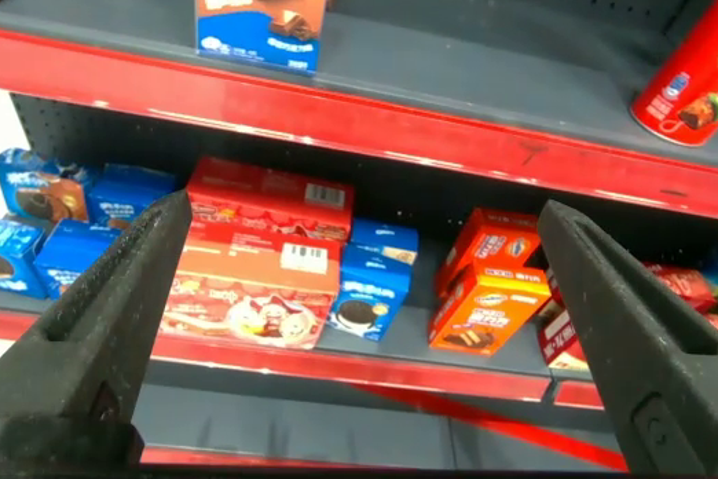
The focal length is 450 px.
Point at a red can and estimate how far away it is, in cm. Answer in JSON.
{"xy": [711, 75], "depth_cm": 35.2}
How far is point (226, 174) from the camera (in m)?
0.655
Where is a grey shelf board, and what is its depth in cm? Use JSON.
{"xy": [523, 65], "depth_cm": 42.7}
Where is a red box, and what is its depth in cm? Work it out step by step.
Pixel: (256, 197)
Opposite edges: (187, 185), (350, 212)
Apparent size = sqrt((350 - 187)**2 + (212 - 185)**2) = 165 px
Real size ~ 23.3 cm
Distance from the camera = focal length * real size / apparent size = 450 * 23.3 / 165 = 63.5 cm
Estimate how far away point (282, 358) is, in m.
0.671
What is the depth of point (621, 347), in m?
0.092
